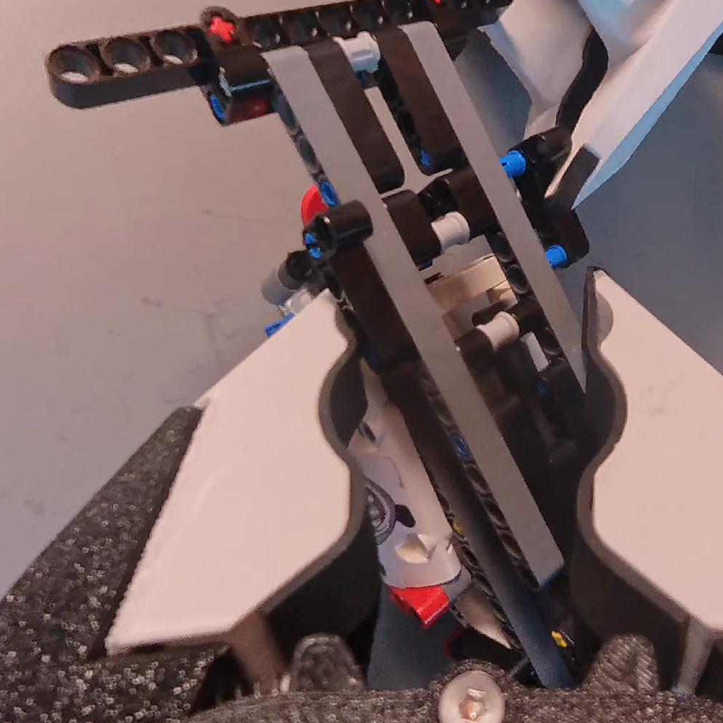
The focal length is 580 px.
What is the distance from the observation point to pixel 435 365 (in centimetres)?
11.1

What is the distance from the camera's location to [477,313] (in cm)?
12.5

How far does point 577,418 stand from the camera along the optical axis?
121mm

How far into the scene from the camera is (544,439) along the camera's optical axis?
12.0 centimetres

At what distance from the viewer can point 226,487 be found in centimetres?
8.5

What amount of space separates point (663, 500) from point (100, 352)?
5.40 inches

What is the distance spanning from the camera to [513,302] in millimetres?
129

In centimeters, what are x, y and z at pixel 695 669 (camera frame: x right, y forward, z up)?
(3.7, 5.9, -3.4)

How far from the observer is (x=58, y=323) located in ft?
0.52

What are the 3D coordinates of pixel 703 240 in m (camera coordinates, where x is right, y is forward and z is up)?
(0.163, 0.247, 0.058)

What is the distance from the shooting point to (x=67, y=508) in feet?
0.51

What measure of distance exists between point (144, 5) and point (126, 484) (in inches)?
5.57

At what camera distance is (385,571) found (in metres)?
0.14

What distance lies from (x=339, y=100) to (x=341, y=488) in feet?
0.24

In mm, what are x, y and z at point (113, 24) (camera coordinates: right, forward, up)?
(-62, 167, 89)
